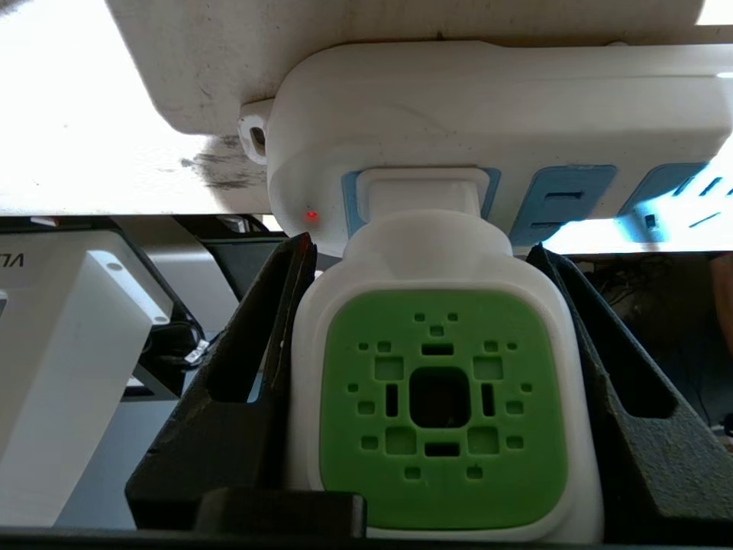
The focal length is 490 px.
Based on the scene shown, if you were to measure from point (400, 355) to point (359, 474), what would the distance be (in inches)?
0.80

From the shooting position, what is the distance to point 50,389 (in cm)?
36.0

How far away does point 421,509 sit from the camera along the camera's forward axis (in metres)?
0.073

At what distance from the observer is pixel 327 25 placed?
11.6cm

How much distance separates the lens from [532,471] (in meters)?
0.075

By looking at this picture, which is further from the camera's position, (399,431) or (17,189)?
(17,189)

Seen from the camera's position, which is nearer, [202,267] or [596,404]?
[596,404]

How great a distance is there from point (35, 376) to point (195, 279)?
0.430 feet

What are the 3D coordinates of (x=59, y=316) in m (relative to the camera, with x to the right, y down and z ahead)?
(-0.228, 0.031, 0.364)

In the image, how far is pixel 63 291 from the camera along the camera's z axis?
370mm

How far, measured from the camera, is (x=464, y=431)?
0.256 ft

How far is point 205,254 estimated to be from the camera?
38.6 centimetres

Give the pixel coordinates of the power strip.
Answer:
(500,107)

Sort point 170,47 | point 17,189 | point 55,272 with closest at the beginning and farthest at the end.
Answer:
point 170,47 → point 17,189 → point 55,272

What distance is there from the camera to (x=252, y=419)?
3.21 inches

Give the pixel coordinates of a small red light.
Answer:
(311, 216)

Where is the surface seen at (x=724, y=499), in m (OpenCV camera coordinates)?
(0.052, 0.033, 0.068)

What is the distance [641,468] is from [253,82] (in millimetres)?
125

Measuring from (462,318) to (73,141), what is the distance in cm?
13.7
